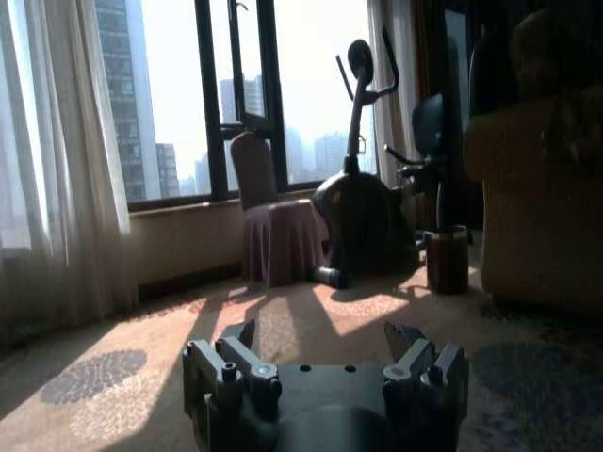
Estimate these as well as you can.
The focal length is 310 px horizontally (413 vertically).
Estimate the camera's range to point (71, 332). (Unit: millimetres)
1728 millimetres.
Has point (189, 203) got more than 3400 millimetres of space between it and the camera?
No.
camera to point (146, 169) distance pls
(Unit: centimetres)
229.3 centimetres.
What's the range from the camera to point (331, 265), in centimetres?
205.9 centimetres.
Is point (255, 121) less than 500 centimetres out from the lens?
Yes.
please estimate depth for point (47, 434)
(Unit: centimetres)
93.5 centimetres.
